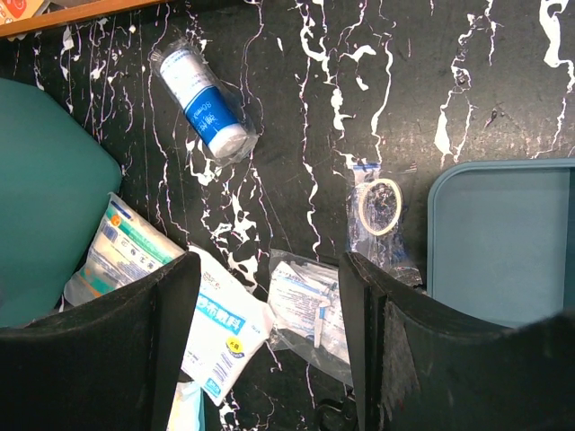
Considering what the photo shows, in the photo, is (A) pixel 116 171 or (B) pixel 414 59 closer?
(B) pixel 414 59

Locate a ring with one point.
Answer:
(377, 211)

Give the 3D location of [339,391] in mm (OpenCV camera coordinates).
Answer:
(39, 133, 271)

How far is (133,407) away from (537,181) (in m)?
0.233

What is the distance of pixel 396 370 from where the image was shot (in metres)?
0.078

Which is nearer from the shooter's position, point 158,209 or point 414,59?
point 414,59

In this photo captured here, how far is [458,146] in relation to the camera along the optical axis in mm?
223

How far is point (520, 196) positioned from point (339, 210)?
4.45 inches

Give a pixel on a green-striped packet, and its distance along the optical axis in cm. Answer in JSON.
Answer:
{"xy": [121, 251], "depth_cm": 30.5}

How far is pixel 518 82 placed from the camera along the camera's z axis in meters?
0.207

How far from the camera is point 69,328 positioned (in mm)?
67

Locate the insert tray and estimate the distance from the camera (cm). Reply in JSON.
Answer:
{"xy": [499, 242], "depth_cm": 21.9}

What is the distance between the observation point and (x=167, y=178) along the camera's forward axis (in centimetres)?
30.8

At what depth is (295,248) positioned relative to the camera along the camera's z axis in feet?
0.890

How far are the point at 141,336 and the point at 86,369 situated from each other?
2.4 cm

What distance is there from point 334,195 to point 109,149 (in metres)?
0.220

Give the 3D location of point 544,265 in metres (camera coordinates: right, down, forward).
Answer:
(0.155, 0.028, 0.211)

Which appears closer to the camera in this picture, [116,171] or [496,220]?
[496,220]

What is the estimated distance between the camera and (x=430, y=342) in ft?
0.198

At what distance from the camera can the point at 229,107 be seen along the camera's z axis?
26.7cm
